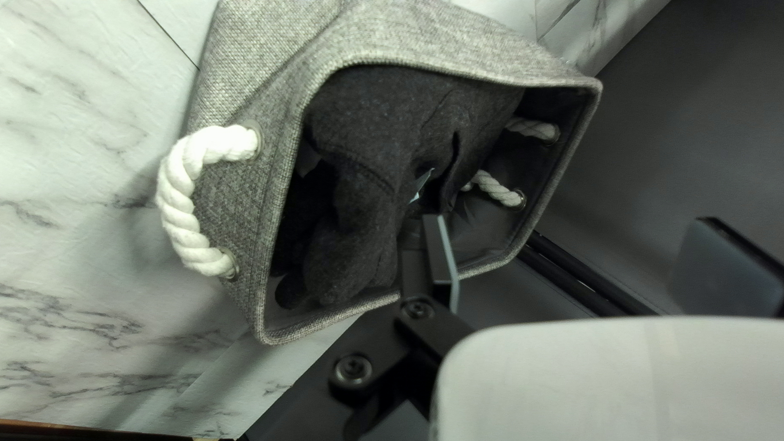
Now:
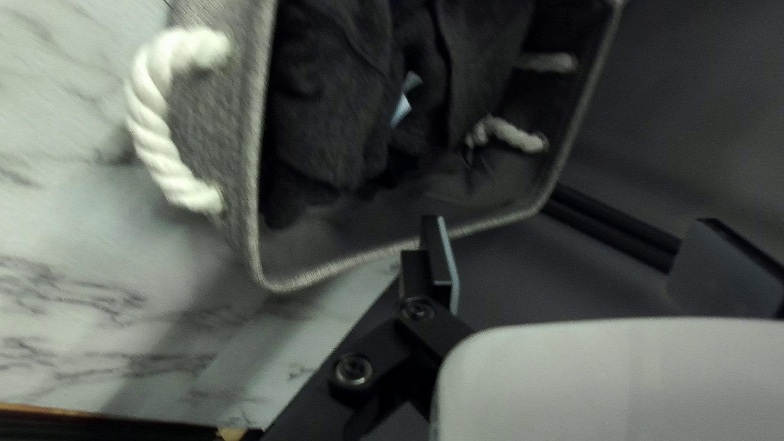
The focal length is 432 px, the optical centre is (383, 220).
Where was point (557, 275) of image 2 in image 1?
[523, 313]
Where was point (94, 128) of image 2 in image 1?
[115, 175]
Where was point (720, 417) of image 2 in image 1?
on the gripper
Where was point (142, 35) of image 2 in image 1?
[170, 94]
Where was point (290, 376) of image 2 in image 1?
[266, 392]
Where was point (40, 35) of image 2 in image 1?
[78, 98]
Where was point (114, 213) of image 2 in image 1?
[124, 249]
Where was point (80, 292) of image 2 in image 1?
[83, 319]
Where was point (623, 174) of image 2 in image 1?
[590, 223]
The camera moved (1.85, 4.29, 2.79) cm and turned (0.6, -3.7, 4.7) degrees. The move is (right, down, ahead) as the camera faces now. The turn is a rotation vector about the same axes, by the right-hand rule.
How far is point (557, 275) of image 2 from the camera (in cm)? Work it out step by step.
Same point in image 1: (523, 313)
Lens distortion: small
With the camera's turn undone = (523, 313) rotated by (-0.6, 3.7, -4.7) degrees = (562, 307)
Shift in y = 307 - 275 = 32 px
Pixels from centre = 307 - 220 = 87 px
Depth = (focal length · move down - pixels from centre · move ahead) / shift = (432 · 4.29 - 87 · 2.79) / 32 = (1853.28 - 242.73) / 32 = 1610.55 / 32 = 50.3 cm
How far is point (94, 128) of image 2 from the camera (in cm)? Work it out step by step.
Same point in image 1: (115, 175)
Lens distortion: small
With the camera's turn undone = (115, 175) rotated by (-0.6, 3.7, -4.7) degrees = (150, 201)
Shift in y = 201 - 128 = 73 px
Pixels from centre = 201 - 220 = -19 px
Depth = (focal length · move down - pixels from centre · move ahead) / shift = (432 · 4.29 - (-19) · 2.79) / 73 = (1853.28 - (-53.01)) / 73 = 1906.29 / 73 = 26.1 cm
